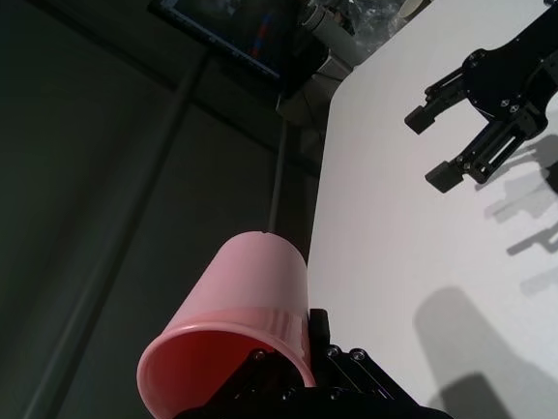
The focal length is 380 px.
The cup near (239, 306) appears at a camera distance of 136 mm.
The photo places pixel (418, 234) at a depth of 411 mm.
Weighing pixel (194, 71) against pixel (129, 20) for camera distance, the nearer is pixel (194, 71).
The depth of pixel (14, 155) is 882 mm.
Pixel (90, 35) and pixel (461, 0) differ in depth, and the closer of them is pixel (461, 0).
Measured from the camera, pixel (438, 234) is 388 mm away.
